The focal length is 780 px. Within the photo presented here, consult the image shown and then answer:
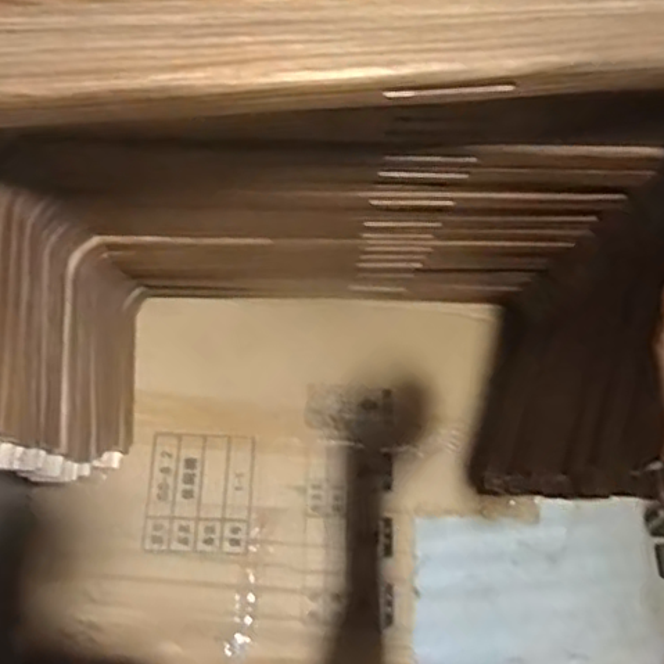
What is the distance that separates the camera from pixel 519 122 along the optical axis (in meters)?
0.72

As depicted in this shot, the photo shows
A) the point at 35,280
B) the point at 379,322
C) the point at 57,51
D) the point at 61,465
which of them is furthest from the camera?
the point at 379,322

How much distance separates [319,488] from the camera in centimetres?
133.5

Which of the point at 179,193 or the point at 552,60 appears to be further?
the point at 179,193

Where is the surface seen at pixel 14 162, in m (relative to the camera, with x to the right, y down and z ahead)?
(-0.300, -0.161, 0.710)

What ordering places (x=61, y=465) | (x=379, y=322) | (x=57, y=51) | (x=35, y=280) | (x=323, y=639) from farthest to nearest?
(x=379, y=322) > (x=323, y=639) > (x=61, y=465) > (x=35, y=280) > (x=57, y=51)

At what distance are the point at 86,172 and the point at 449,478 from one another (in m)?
0.84

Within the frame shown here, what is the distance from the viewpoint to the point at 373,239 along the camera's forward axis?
1.00 meters

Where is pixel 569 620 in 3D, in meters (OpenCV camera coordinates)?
(0.373, 0.446, 1.318)

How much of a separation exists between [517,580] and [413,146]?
0.86 m

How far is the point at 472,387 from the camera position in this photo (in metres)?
1.40

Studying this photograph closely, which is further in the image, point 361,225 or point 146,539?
point 146,539

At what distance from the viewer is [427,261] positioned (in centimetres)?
109.2

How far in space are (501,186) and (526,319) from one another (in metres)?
0.58

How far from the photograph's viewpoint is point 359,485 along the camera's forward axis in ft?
4.39

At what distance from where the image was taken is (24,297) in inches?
32.03

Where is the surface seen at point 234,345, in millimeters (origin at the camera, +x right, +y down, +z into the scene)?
(-185, 20, 1491)

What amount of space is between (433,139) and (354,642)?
858mm

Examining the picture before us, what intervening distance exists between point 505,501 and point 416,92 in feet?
3.10

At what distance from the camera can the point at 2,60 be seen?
51.1cm

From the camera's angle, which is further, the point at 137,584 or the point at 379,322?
the point at 379,322

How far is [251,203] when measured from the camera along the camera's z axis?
87.6 centimetres

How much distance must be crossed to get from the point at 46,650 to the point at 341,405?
583 millimetres
